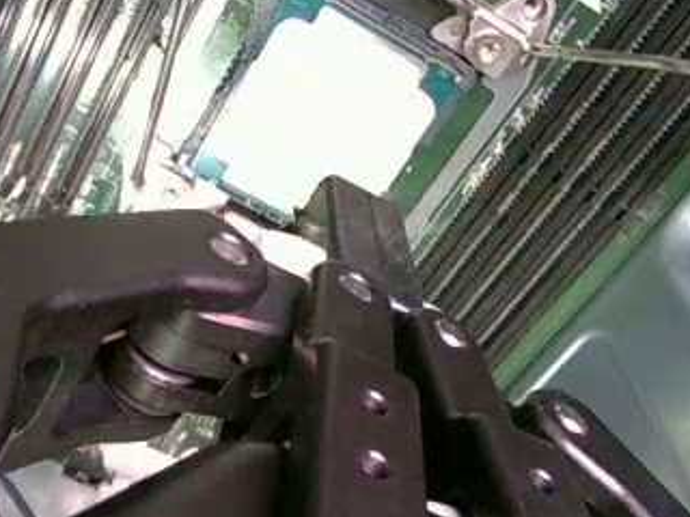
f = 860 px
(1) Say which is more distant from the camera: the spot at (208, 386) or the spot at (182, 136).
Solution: the spot at (182, 136)
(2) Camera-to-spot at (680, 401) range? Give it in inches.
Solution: 7.7in
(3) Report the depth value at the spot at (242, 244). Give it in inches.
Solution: 4.6in
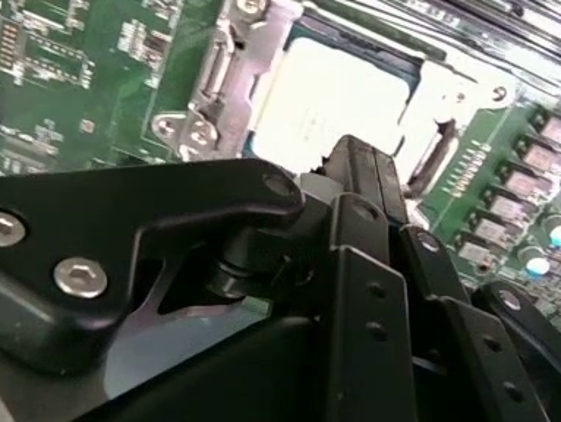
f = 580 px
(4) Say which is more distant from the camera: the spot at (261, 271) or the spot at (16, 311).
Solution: the spot at (261, 271)
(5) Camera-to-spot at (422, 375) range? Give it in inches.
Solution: 3.5in
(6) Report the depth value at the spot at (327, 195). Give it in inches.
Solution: 5.1in
